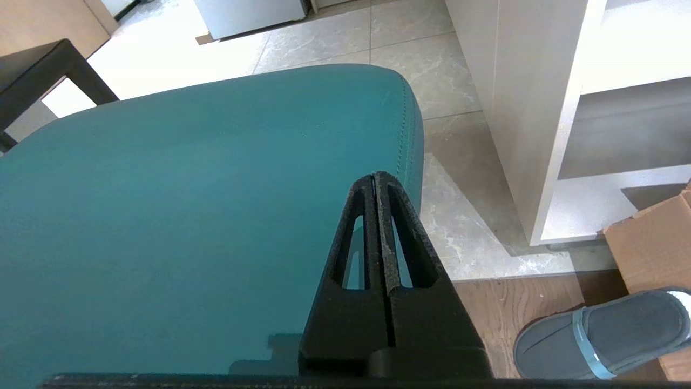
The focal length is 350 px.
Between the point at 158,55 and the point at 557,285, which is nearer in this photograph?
the point at 557,285

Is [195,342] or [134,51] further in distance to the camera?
[134,51]

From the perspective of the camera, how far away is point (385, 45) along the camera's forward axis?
64.38 inches

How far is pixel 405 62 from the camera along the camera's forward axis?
58.57 inches

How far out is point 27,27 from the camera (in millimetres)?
2191

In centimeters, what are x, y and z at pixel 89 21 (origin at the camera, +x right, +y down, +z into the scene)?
(-195.4, -131.3, 259.6)

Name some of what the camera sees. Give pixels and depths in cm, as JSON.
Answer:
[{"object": "grey slipper", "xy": [600, 337], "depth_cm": 54.5}, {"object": "cardboard box", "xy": [653, 243], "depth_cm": 55.9}]

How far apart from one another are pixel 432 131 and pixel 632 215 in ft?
1.982

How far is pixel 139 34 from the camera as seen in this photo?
2706 millimetres

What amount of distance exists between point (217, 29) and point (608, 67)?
2373 mm

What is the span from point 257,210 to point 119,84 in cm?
246.5

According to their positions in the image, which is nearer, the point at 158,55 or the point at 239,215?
the point at 239,215

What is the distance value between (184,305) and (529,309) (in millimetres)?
722

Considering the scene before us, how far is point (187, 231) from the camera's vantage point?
0.224m

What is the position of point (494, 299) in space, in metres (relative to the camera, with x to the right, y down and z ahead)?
(0.315, 0.223, 0.744)

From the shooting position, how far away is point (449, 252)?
0.844m

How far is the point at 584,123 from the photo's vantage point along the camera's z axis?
0.874 meters

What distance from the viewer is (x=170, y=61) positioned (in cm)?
218.5
